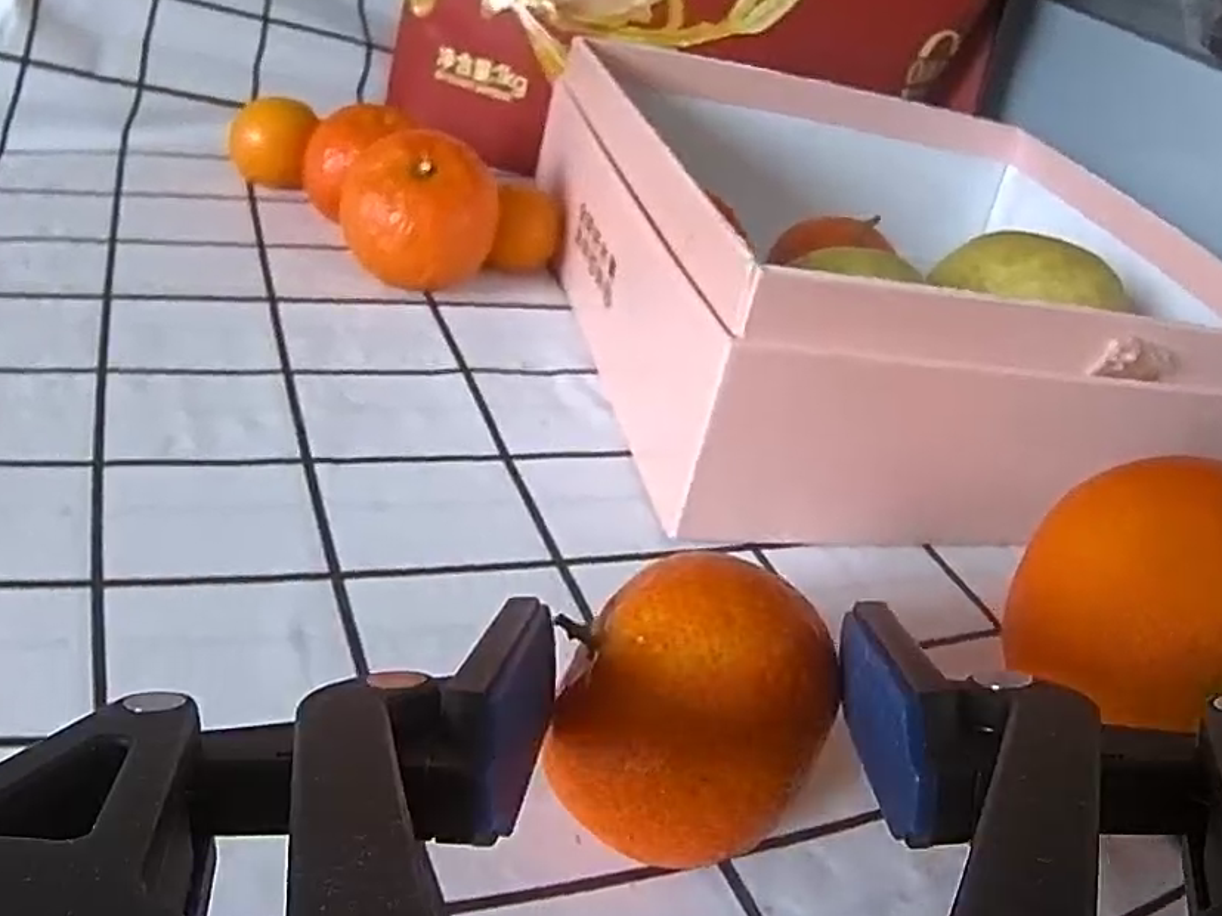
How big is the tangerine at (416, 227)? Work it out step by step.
True size ≈ 4.7 cm
Edges: (409, 290), (427, 130)
Size in pixels = √((427 - 409)² + (290 - 130)²) = 161 px
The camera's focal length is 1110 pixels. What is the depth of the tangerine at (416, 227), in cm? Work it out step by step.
Depth = focal length · true size / size in pixels = 1110 · 4.7 / 161 = 32.4 cm
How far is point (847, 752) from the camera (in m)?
0.199
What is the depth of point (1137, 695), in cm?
17.7
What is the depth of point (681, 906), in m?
0.157
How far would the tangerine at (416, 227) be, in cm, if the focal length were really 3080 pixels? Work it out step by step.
Depth = focal length · true size / size in pixels = 3080 · 4.7 / 161 = 89.9 cm
